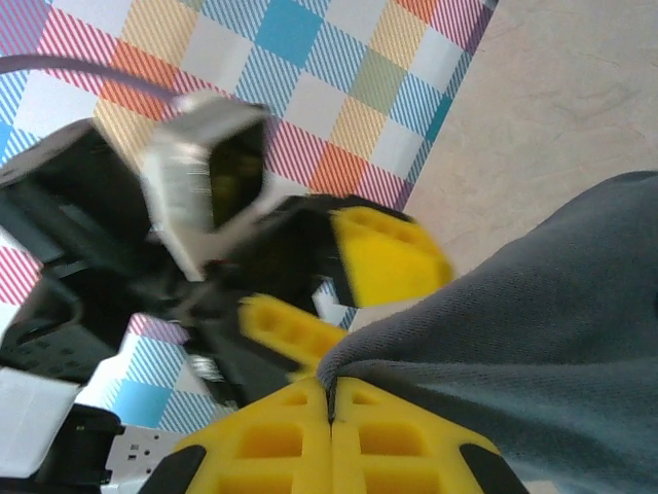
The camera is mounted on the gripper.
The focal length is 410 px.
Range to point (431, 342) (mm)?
Somewhere near 116 mm.
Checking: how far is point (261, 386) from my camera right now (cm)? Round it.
I'd estimate 14 cm.
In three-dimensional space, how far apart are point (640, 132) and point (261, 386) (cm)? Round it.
Looks like 43 cm.
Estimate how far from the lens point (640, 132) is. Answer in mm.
Its depth is about 381 mm.
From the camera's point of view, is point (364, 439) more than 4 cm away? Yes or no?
Yes.
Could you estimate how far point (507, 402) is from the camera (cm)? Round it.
11 cm, roughly.
